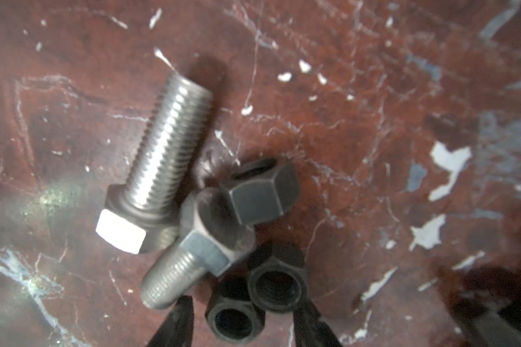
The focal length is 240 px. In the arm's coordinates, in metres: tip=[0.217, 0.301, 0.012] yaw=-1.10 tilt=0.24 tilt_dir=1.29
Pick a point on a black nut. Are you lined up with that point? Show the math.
Black nut: pixel (232, 318)
Spot straight below the gripper: (243, 305)
Offset right in the picture ≈ -0.004 m
Offset up in the picture ≈ -0.004 m
Picture right, in the arm's axes = (cos(yaw), sin(yaw)) = (cos(-1.10), sin(-1.10)) = (0.454, -0.891)
Picture up, in the arm's axes = (-sin(yaw), cos(yaw)) = (0.891, 0.454)
Move = offset right × picture right + offset up × picture up = -0.004 × (0.454, -0.891) + (-0.004) × (0.891, 0.454) = (-0.005, 0.002) m
New position = tip + move = (0.217, 0.301) + (-0.005, 0.002) = (0.212, 0.303) m
Distance to move = √((-0.005)² + 0.002²) = 0.005 m
Lined up (within 0.02 m)? 0.005 < 0.02, so yes
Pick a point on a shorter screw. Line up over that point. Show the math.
Shorter screw: pixel (175, 276)
Spot straight below the gripper: (243, 305)
Offset right in the picture ≈ -0.019 m
Offset up in the picture ≈ 0.025 m
Picture right, in the arm's axes = (cos(yaw), sin(yaw)) = (cos(-1.10), sin(-1.10)) = (0.454, -0.891)
Picture up, in the arm's axes = (-sin(yaw), cos(yaw)) = (0.891, 0.454)
Move = offset right × picture right + offset up × picture up = -0.019 × (0.454, -0.891) + 0.025 × (0.891, 0.454) = (0.014, 0.028) m
New position = tip + move = (0.217, 0.301) + (0.014, 0.028) = (0.231, 0.329) m
Distance to move = √(0.014² + 0.028²) = 0.031 m
Already lined up (within 0.02 m)? 0.031 ≥ 0.02, so no
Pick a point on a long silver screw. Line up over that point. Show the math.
Long silver screw: pixel (168, 143)
Spot straight below the gripper: (243, 305)
Offset right in the picture ≈ -0.021 m
Offset up in the picture ≈ 0.063 m
Picture right, in the arm's axes = (cos(yaw), sin(yaw)) = (cos(-1.10), sin(-1.10)) = (0.454, -0.891)
Picture up, in the arm's axes = (-sin(yaw), cos(yaw)) = (0.891, 0.454)
Move = offset right × picture right + offset up × picture up = -0.021 × (0.454, -0.891) + 0.063 × (0.891, 0.454) = (0.047, 0.047) m
New position = tip + move = (0.217, 0.301) + (0.047, 0.047) = (0.264, 0.348) m
Distance to move = √(0.047² + 0.047²) = 0.066 m
Already lined up (within 0.02 m)? 0.066 ≥ 0.02, so no
